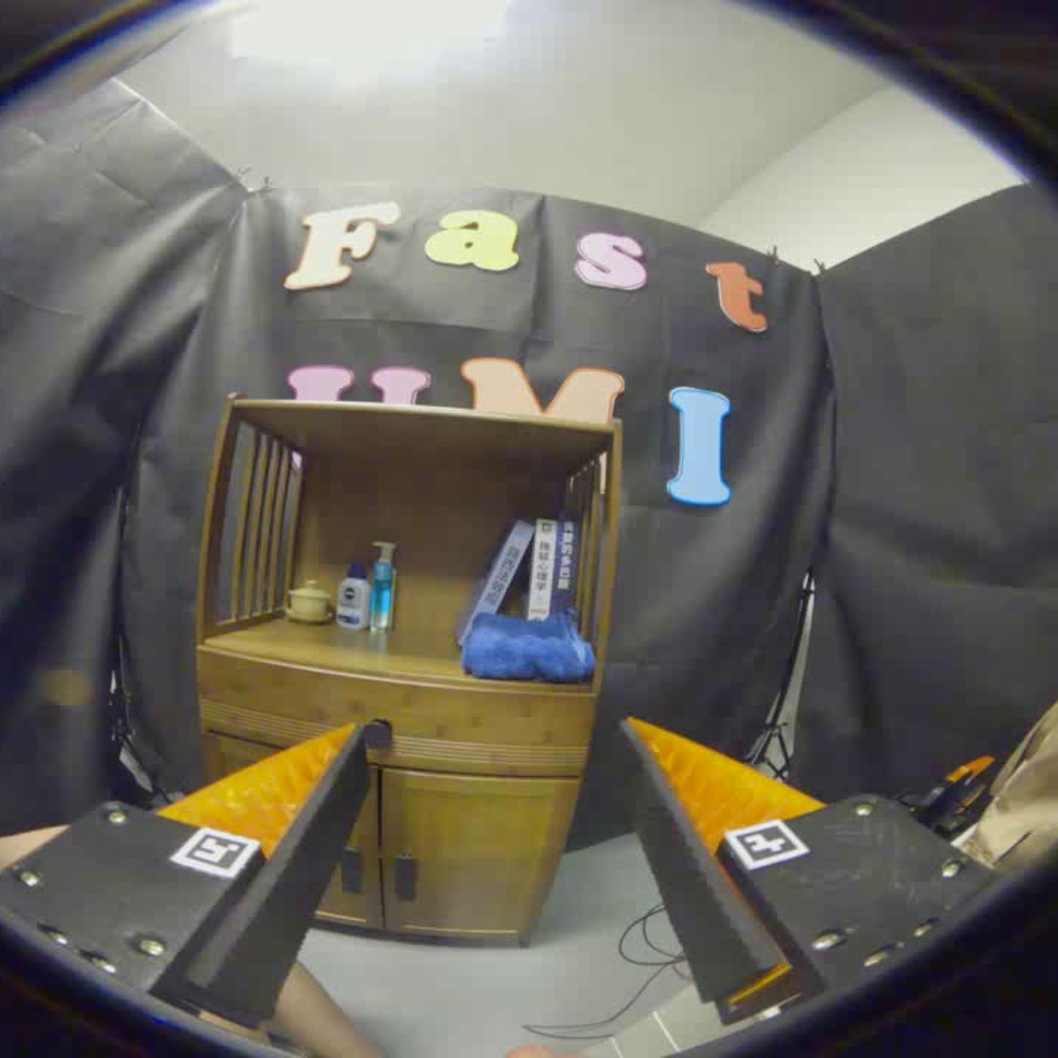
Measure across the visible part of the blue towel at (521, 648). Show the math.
Actual span ~ 16.4 cm
Edges: (463, 648), (589, 648)
Span in pixels = 589 - 463 = 126 px
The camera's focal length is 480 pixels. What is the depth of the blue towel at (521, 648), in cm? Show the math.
Distance from the camera = focal length * actual span / span in pixels = 480 * 16.4 / 126 = 62.5 cm
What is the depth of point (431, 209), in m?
0.998
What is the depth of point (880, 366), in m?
0.857
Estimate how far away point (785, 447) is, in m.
1.011
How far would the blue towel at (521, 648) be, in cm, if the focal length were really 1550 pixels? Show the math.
Distance from the camera = focal length * actual span / span in pixels = 1550 * 16.4 / 126 = 201.7 cm
